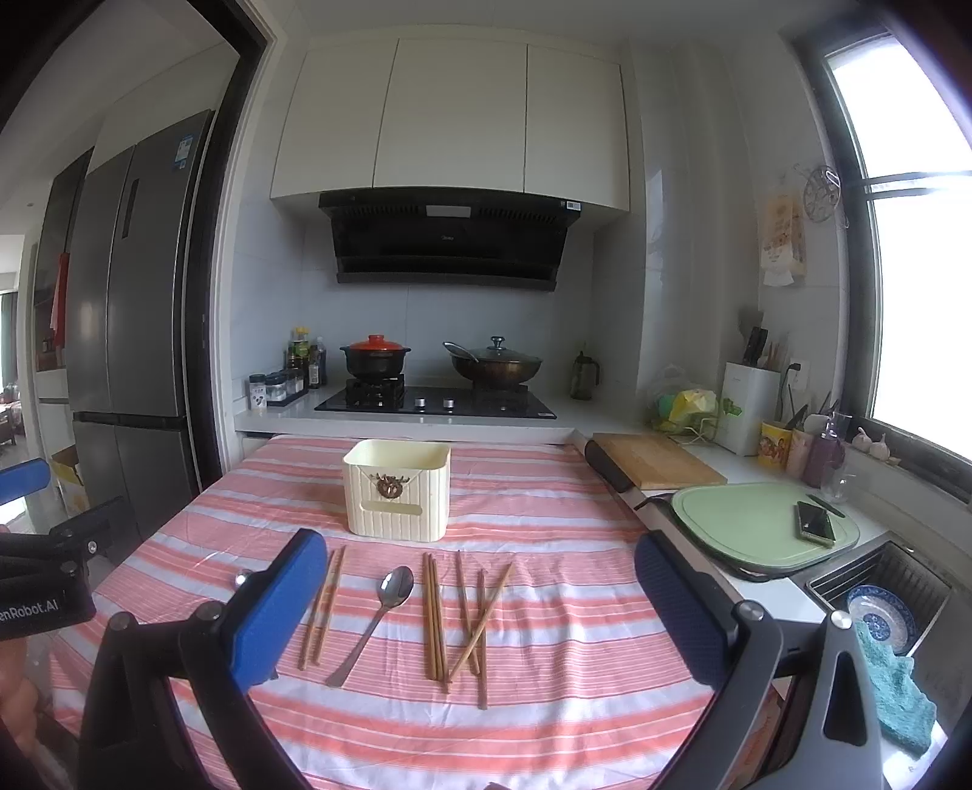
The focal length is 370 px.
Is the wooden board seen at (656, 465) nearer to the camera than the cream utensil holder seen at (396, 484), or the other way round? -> the cream utensil holder
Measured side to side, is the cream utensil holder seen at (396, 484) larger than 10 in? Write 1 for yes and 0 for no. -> 0
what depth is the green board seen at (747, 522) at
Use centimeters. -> 47.0 cm
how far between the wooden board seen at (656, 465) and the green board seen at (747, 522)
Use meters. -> 0.251 m
